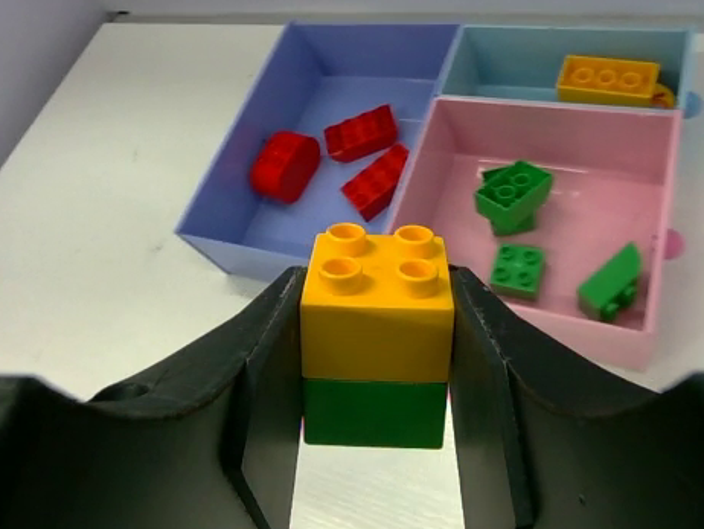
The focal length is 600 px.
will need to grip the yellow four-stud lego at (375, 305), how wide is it I'd estimate 3.0 cm.
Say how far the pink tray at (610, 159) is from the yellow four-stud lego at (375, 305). roughly 35.7 cm
